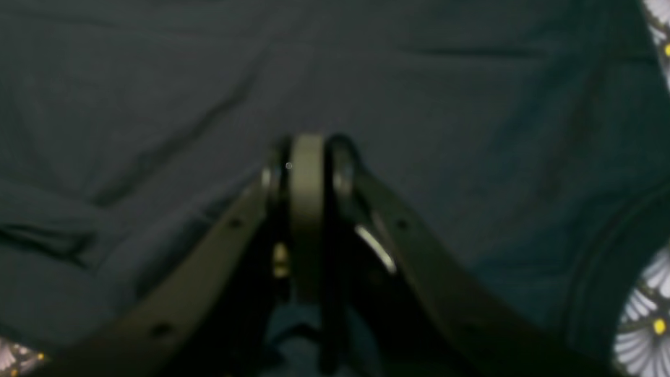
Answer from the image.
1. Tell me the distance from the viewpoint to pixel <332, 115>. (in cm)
It's about 25.7 cm away.
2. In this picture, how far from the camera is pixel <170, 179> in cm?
That's 27.4 cm.
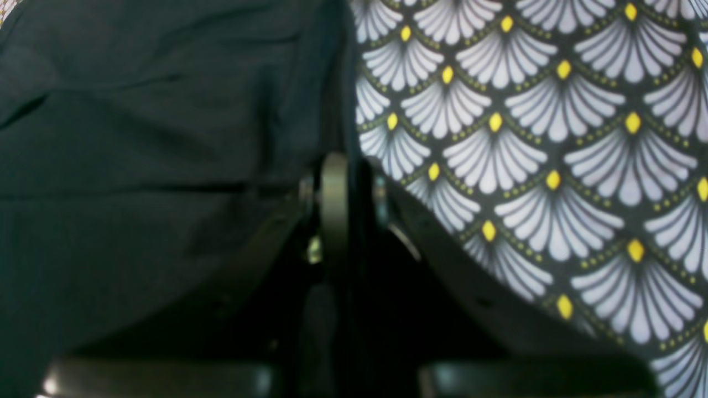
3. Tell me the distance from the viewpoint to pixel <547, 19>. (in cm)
It's about 11.7 cm away.
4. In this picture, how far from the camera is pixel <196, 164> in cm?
That's 14.6 cm.
